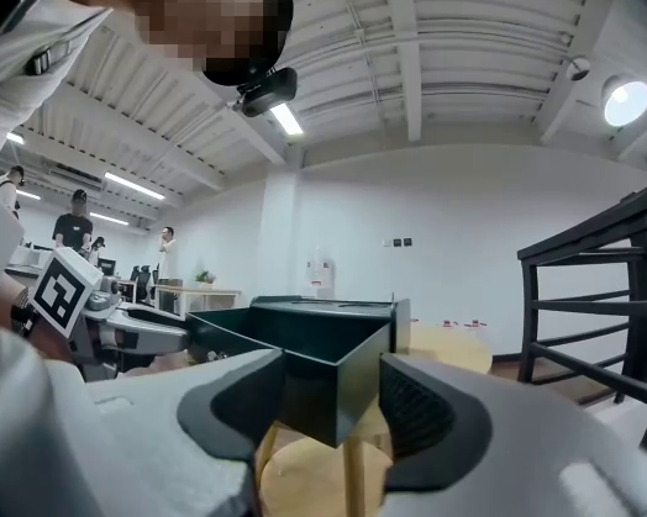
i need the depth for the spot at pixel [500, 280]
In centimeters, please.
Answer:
It's about 126.6 cm away.
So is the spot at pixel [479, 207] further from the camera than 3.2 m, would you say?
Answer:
no
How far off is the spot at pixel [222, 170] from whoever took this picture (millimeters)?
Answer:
Somewhere near 2720 mm.
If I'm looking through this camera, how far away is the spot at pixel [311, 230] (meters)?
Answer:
Roughly 2.060 m.
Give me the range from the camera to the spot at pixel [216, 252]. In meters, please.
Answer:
Roughly 2.664 m from the viewpoint.
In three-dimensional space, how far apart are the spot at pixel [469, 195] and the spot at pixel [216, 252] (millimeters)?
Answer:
About 3284 mm apart.
